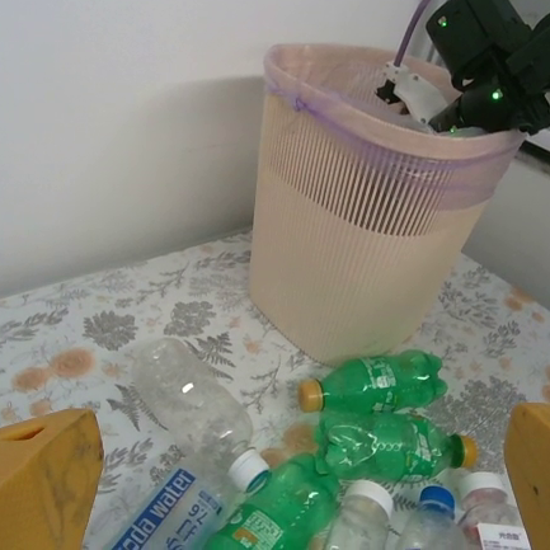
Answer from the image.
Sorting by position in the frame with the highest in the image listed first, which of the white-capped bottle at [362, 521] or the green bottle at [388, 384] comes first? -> the green bottle
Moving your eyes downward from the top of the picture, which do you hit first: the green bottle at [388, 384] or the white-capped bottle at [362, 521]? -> the green bottle
